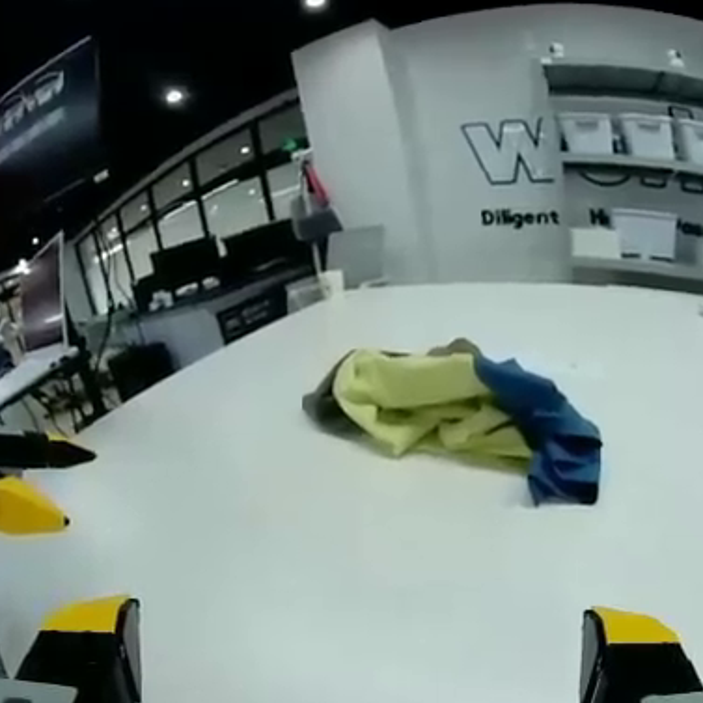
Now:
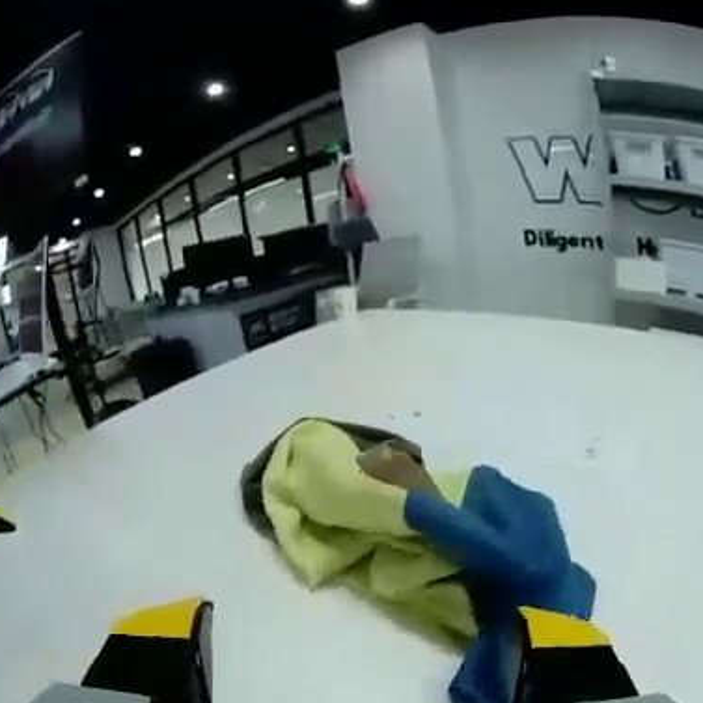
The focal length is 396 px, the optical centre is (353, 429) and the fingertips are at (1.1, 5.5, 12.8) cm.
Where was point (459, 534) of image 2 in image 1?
[511, 378]
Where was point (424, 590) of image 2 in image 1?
[485, 437]
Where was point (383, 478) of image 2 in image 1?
[450, 355]
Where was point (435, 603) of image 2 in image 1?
[494, 447]
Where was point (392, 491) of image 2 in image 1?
[462, 357]
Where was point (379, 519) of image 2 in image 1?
[451, 386]
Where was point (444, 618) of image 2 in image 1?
[505, 453]
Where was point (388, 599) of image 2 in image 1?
[460, 449]
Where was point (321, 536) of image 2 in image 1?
[394, 422]
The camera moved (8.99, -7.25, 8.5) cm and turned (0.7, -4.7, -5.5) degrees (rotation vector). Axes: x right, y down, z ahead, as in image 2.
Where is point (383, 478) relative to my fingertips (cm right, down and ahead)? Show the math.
In image 1: (450, 355)
Lens distortion: small
With the camera's turn undone = (450, 355) rotated by (-0.7, 4.7, 5.5) degrees = (492, 370)
Parallax in x = 492 - 383 = 109 px
Pixels from centre = 492 - 353 = 139 px
Depth = (focal length × move right - pixels from centre × move ahead) / parallax = (396 × 8.99 - 139 × 8.5) / 109 = (3560.04 - 1181.5) / 109 = 2378.54 / 109 = 21.8 cm
Right of the camera = (x - centre x) × depth / focal length = (383 - 353) × 21.8 / 396 = 1.7 cm
Down from the camera = (y - centre y) × depth / focal length = (478 - 429) × 21.8 / 396 = 2.7 cm
From the fingertips = (right, down, depth) - fingertips = (1.7, 2.7, 21.8) - (1.1, 5.5, 12.8) = (0.6, -2.8, 9.0) cm
Between the fingers? no
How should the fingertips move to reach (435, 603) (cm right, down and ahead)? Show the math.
In image 1: (494, 447)
Lens distortion: too large to triangulate
Estimated depth ≈ 20.9 cm
Right of the camera ≈ 4.7 cm
Down from the camera ≈ 10.0 cm
From the fingertips = (right, down, depth) - fingertips = (4.7, 10.0, 20.9) - (1.1, 5.5, 12.8) = (3.6, 4.5, 8.1) cm
Between the fingers? no
